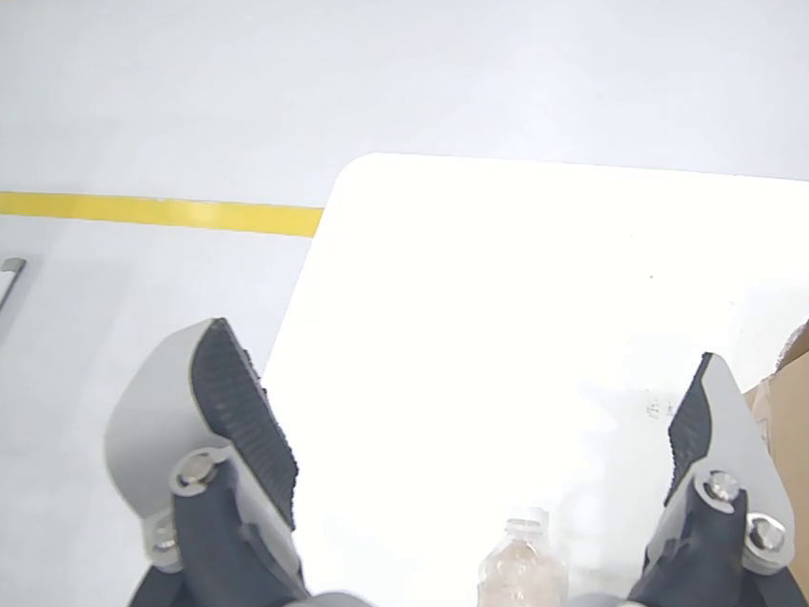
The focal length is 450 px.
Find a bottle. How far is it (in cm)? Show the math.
Location: (521, 576)
Endpoints: (479, 568), (566, 568)
Size in the image = 566 - 479 = 87 px
True size ≈ 7.4 cm
Depth = focal length · true size / size in the image = 450 · 7.4 / 87 = 38.3 cm
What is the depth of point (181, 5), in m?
1.832
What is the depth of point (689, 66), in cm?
134.1
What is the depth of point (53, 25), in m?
1.958
